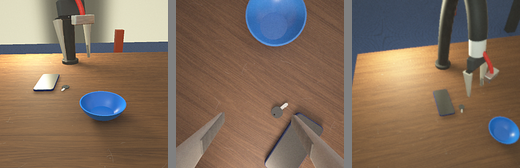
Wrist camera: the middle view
measured depth of the point at (264, 117): 8.4 inches
sensor-to-bowl at (276, 20) distance: 8.0 inches
the key at (278, 110) depth: 8.2 inches
d(the key at (278, 110), the bowl at (276, 20)): 8.1 inches
the phone at (290, 146) range from camera: 8.0 inches
measured depth of the point at (231, 19): 8.2 inches
lens-to-point at (238, 8) distance: 8.2 inches
viewer distance to the point at (266, 95): 8.3 inches
